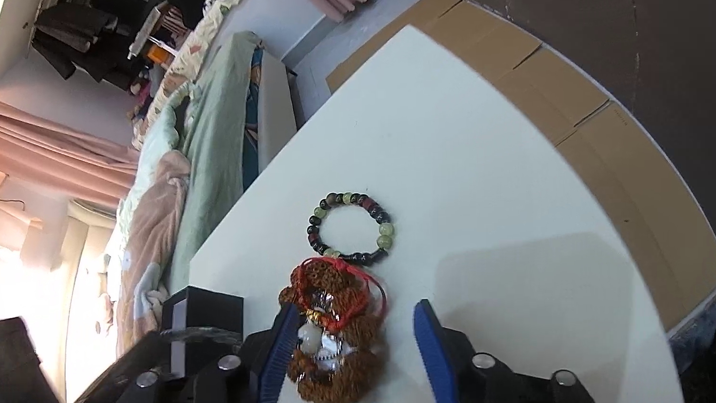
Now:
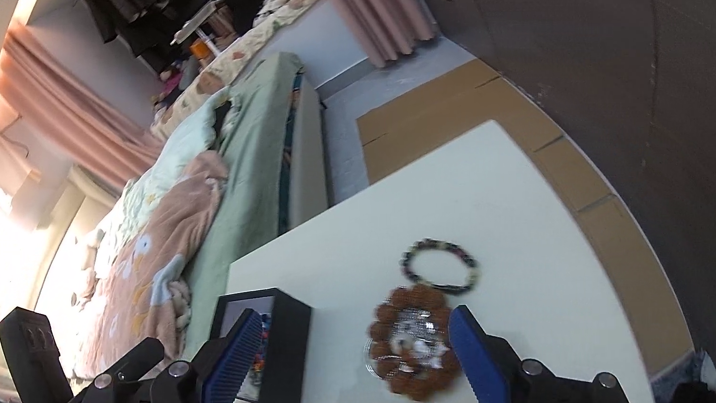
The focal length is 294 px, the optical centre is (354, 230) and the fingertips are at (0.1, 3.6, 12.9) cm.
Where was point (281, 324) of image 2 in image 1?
[200, 326]
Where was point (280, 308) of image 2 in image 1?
[198, 308]
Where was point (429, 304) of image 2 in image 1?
[330, 283]
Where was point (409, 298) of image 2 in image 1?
[309, 277]
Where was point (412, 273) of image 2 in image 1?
[321, 243]
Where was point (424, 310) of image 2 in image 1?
[327, 292]
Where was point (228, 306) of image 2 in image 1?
[174, 310]
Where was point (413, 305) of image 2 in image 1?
[315, 286]
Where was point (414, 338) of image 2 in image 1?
[321, 331]
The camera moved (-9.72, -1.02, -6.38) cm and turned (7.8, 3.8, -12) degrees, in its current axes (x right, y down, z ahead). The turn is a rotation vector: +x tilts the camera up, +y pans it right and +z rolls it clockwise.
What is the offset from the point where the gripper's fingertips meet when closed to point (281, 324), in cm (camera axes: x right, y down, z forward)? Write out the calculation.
In image 1: (200, 326)
Lens distortion: too large to triangulate
Depth ≈ 26.8 cm
Right of the camera ≈ -7.1 cm
Down from the camera ≈ 9.1 cm
From the fingertips = (right, down, depth) - fingertips = (-7.1, 9.1, 26.8) - (0.1, 3.6, 12.9) = (-7.2, 5.5, 13.9) cm
If I closed now, would that point be between the fingertips? no
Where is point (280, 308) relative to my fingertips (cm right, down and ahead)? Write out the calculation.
In image 1: (198, 308)
Lens distortion: too large to triangulate
Depth ≈ 27.3 cm
Right of the camera ≈ -7.3 cm
Down from the camera ≈ 7.6 cm
From the fingertips = (right, down, depth) - fingertips = (-7.3, 7.6, 27.3) - (0.1, 3.6, 12.9) = (-7.4, 4.0, 14.4) cm
If I closed now, would that point be between the fingertips? no
